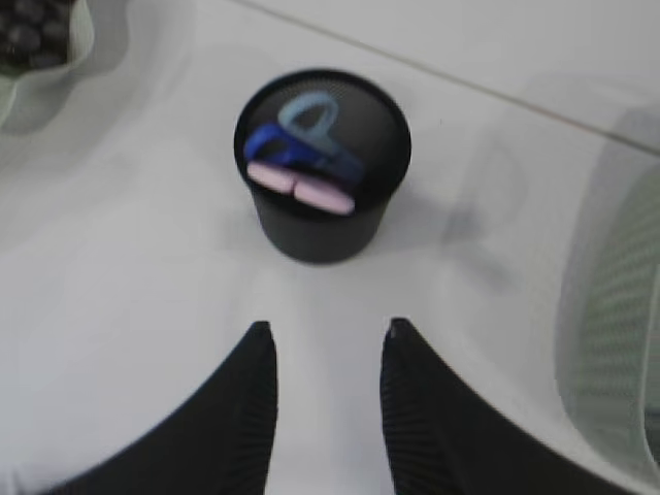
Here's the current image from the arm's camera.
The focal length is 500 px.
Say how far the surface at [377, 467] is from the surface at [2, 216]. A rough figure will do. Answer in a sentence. It's about 279 millimetres.
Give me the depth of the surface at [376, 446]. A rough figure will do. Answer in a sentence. I'd say 292 millimetres.
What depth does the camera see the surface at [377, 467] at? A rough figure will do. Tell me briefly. Approximately 289 millimetres.
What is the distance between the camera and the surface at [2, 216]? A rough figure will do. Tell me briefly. About 326 millimetres.
